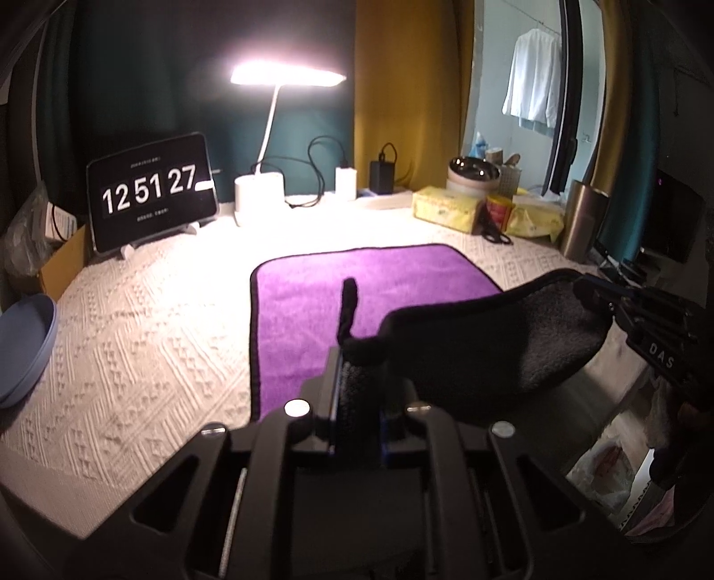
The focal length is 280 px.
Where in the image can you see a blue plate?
[27,348]

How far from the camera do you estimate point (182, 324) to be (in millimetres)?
242

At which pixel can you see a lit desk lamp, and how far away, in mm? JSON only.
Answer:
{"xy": [286, 77], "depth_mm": 283}

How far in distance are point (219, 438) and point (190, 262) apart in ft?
1.130

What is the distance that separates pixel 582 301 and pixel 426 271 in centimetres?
20.7

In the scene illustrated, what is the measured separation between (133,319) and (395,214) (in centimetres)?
47.2

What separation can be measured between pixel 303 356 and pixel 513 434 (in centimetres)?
18.7

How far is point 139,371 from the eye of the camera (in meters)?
0.184

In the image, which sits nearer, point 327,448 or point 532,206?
point 327,448

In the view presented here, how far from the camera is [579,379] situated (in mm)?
197

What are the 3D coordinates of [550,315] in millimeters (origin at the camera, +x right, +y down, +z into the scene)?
(151, 21, 171)

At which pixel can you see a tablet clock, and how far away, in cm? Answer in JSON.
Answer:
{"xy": [151, 192], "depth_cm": 35.9}

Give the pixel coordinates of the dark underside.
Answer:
[512, 348]

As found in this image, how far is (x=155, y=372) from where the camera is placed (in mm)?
189

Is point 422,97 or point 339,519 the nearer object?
point 339,519

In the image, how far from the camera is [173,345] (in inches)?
8.54

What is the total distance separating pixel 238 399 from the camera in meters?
0.186

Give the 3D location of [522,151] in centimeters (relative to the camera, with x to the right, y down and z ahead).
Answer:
(154.5, -126.9, 195.1)

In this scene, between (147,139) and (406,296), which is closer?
(406,296)

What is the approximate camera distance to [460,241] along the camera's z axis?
1.435 feet

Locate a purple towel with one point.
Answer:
[357,285]

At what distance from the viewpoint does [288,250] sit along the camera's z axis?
37.7 cm
